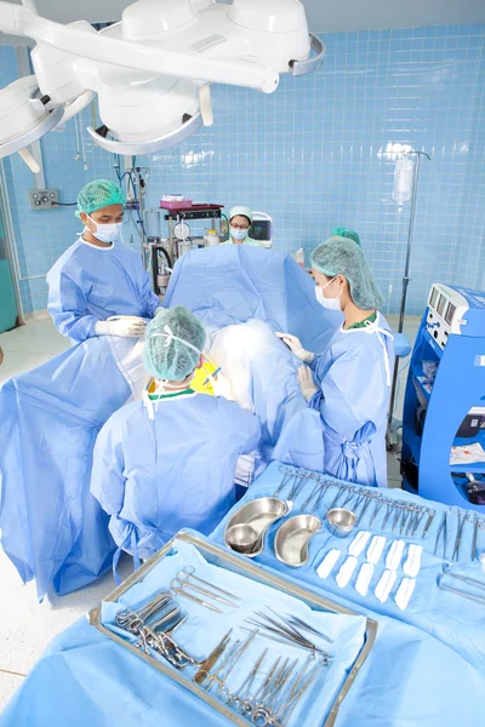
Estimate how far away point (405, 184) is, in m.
3.04
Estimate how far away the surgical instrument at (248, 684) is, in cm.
100.1
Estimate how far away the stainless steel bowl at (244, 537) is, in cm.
138.8
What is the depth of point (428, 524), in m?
1.47
